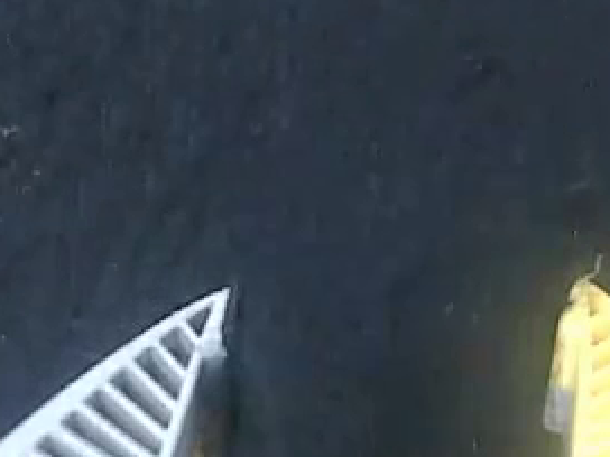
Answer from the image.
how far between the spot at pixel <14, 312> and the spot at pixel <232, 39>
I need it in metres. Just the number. 0.066
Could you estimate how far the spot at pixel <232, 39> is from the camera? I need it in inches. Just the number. 7.8
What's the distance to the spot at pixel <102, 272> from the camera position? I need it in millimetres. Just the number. 175
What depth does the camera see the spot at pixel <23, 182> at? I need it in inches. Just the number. 7.2
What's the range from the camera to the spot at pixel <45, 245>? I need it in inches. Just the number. 7.0
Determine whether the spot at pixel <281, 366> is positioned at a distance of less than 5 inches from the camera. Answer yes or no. no
